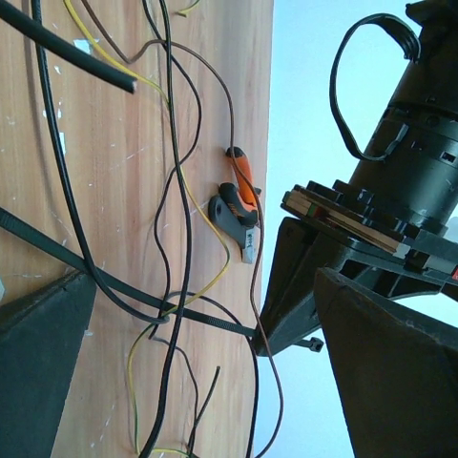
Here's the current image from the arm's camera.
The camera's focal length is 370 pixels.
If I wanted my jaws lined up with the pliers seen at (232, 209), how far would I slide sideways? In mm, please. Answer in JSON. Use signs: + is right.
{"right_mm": 33}
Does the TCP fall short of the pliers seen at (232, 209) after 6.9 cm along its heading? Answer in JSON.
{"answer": true}
